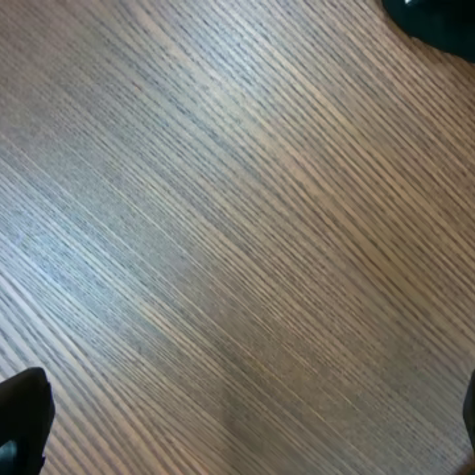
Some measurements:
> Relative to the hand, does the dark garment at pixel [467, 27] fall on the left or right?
Relative to my fingers, the dark garment at pixel [467, 27] is on my right.
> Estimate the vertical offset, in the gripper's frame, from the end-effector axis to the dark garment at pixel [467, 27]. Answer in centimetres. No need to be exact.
To line the gripper up with the dark garment at pixel [467, 27] in its own frame, it must move 7 centimetres up.
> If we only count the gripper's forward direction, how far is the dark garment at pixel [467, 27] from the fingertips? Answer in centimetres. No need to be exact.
The dark garment at pixel [467, 27] lies ahead of the gripper tips, along the gripper axis, by 10 centimetres.
